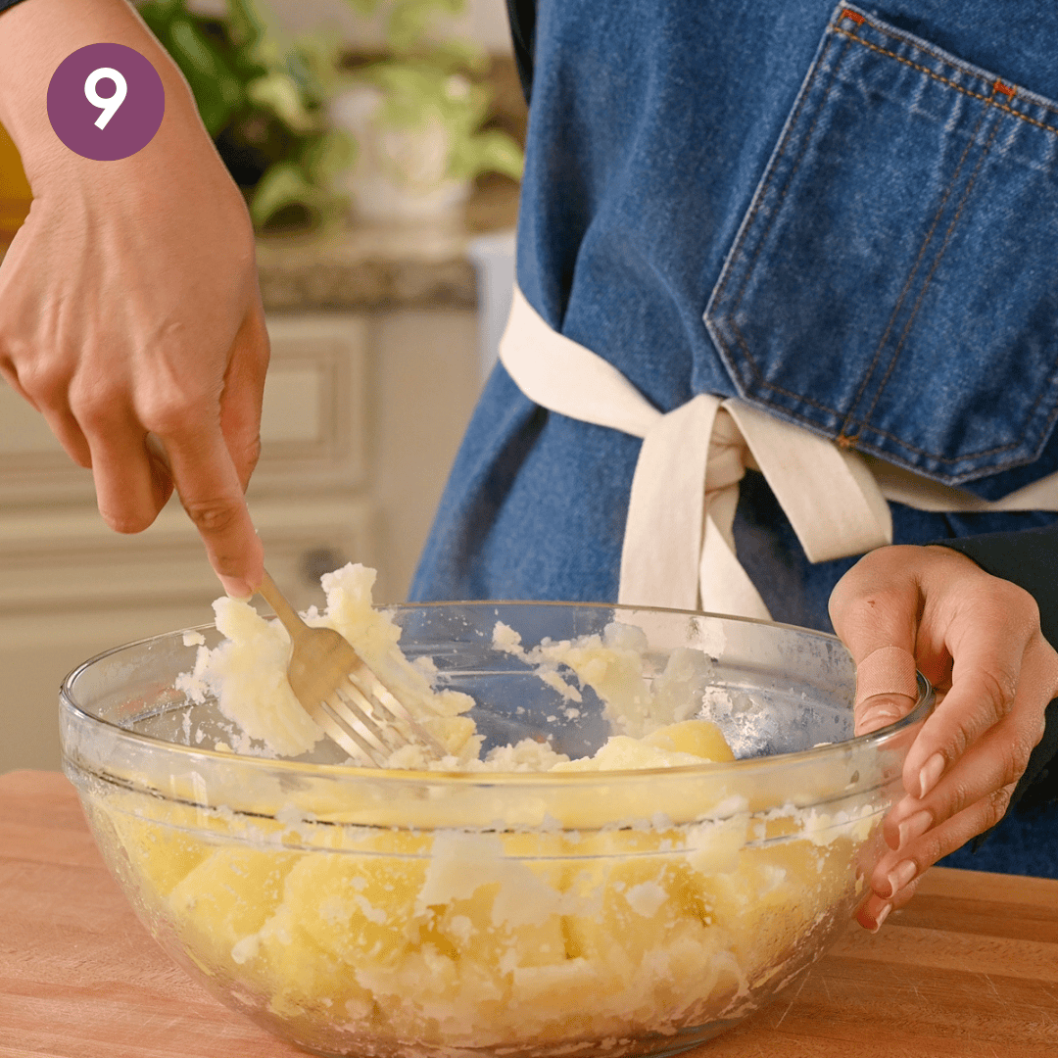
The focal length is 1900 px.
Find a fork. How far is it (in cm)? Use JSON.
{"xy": [344, 690], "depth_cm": 61.8}
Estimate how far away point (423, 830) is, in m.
0.48
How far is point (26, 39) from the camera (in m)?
0.59
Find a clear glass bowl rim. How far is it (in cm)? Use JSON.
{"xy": [498, 777], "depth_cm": 47.9}
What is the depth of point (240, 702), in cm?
61.1
